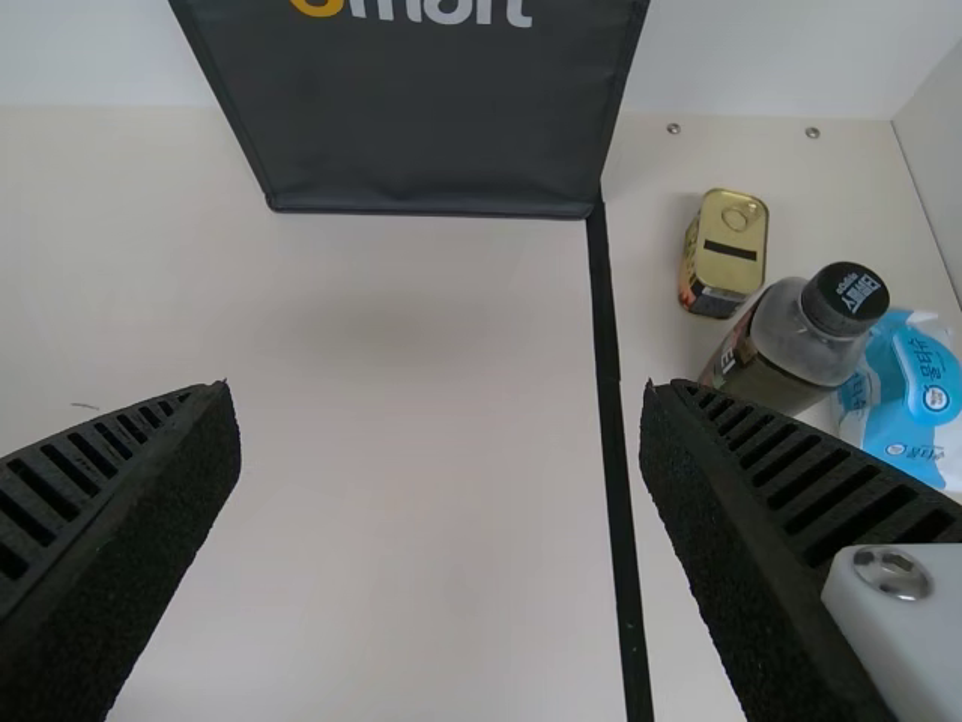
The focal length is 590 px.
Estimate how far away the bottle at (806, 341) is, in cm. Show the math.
Real span ≈ 6.7 cm
Opposite edges: (756, 303), (850, 375)
Apparent span = √((850 − 756)² + (375 − 303)²) = 118 px
Depth = focal length × real span / apparent span = 590 × 6.7 / 118 = 33.5 cm
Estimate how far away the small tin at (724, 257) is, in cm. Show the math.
Real span ≈ 10.7 cm
Opposite edges: (715, 318), (734, 191)
Apparent span = √((734 − 715)² + (318 − 191)²) = 128 px
Depth = focal length × real span / apparent span = 590 × 10.7 / 128 = 49.3 cm
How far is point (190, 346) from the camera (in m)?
0.478
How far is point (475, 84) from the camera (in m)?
0.415
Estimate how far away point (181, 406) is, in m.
0.100
